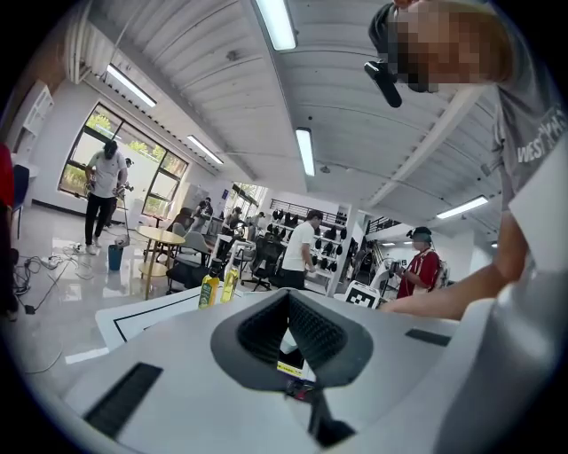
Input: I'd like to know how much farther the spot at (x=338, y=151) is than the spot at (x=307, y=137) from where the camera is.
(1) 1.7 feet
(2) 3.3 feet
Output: 1
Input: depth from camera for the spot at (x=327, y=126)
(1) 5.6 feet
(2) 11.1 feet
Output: 1
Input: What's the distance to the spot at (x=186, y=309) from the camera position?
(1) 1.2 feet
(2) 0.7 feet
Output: 1
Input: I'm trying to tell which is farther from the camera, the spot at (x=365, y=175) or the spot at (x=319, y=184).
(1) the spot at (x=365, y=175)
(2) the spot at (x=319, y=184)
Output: 2
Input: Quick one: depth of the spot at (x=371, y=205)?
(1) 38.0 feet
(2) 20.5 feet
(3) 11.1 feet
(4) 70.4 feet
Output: 3
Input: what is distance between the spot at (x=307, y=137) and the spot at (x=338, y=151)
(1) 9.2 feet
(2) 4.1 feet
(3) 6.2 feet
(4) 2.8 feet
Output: 4
